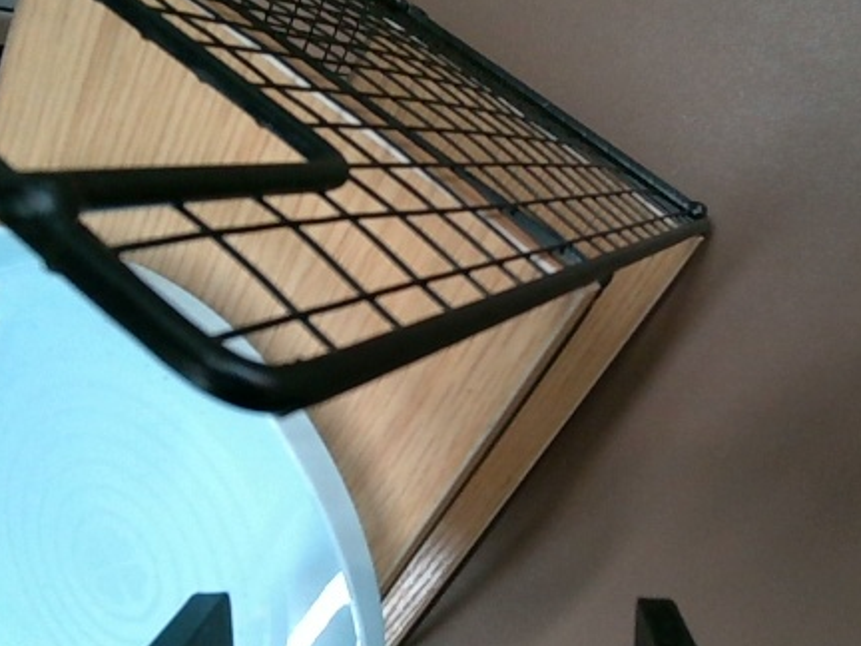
Q1. In the wrist-mounted camera's frame, is an up or a down shift needed to point at the plate at (50,489)? Use a full sentence.
A1. Judging by the wrist camera, the tool tip reaches alignment with the plate at (50,489) by moving up.

Q2. What's the left-right separation from the fingertips to the plate at (50,489)? Use a full sentence.
A2. With respect to the gripper tips, the lateral displacement of the plate at (50,489) is 108 mm left.

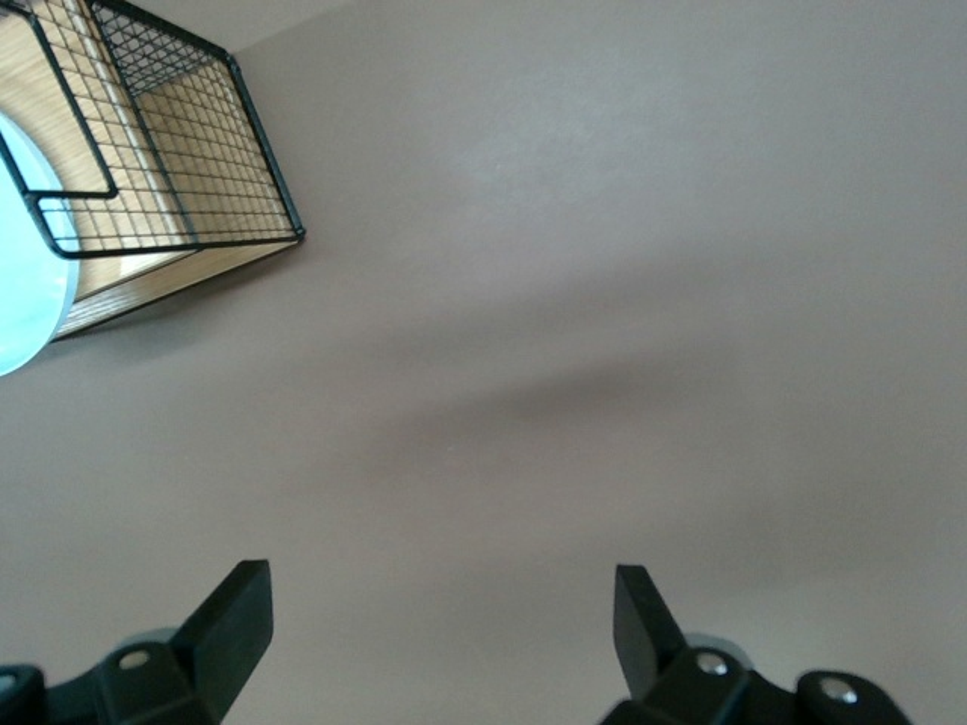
Q3. In the wrist-mounted camera's frame, is an up or a down shift needed to point at the light blue plate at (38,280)? Use a full sentence.
A3. Judging by the wrist camera, the tool tip reaches alignment with the light blue plate by moving up.

Q4. What's the left-right separation from the fingertips to the light blue plate? Use a full sentence.
A4. With respect to the gripper tips, the lateral displacement of the light blue plate is 267 mm left.

